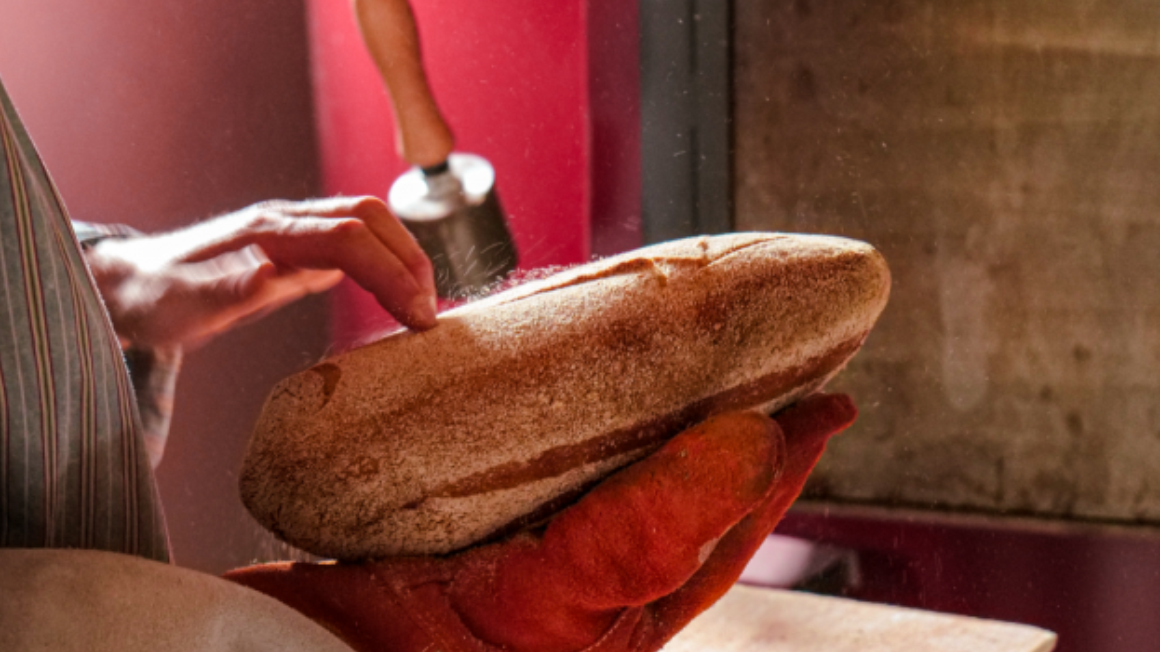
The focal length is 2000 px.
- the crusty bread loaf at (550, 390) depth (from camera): 87 cm.
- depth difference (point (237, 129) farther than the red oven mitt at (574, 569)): 23 cm.
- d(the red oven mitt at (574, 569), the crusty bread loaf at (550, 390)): 8 cm.
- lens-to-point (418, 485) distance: 87 cm.
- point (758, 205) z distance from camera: 111 cm.
